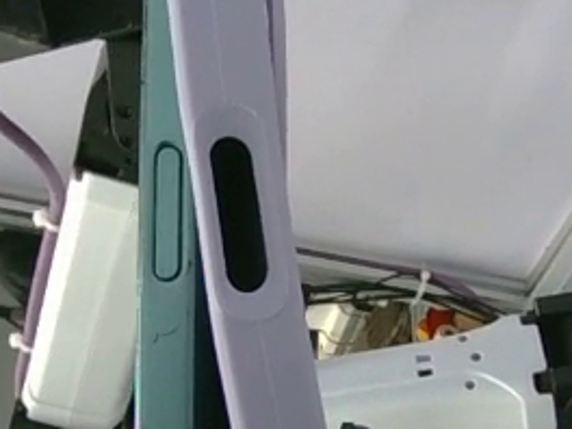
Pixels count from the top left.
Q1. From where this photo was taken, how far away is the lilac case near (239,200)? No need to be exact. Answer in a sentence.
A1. The camera is 4 inches from the lilac case near (239,200).

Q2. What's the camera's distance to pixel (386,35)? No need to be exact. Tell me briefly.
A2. Close to 29 inches.

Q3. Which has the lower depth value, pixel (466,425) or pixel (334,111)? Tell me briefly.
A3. Pixel (466,425), it seems.

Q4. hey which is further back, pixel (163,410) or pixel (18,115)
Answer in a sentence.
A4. My answer is pixel (18,115).

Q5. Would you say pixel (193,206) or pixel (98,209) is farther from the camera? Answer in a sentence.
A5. It would be pixel (98,209).

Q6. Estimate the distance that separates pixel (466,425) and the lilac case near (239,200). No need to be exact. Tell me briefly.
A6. 17 inches

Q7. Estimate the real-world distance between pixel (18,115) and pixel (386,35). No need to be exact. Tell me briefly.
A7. Around 12 inches.

